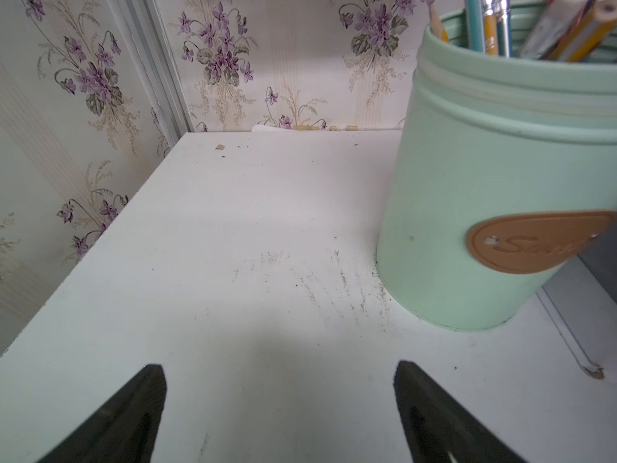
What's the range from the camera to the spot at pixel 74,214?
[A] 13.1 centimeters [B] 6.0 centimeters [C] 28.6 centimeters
C
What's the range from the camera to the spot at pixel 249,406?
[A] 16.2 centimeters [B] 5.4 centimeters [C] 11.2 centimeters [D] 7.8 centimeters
A
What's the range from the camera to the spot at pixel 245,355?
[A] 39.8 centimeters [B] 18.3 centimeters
B
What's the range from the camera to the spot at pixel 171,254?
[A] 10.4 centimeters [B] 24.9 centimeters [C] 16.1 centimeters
B
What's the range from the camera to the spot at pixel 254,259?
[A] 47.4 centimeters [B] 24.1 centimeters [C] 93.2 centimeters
B
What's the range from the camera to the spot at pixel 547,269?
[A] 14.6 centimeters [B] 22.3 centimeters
A
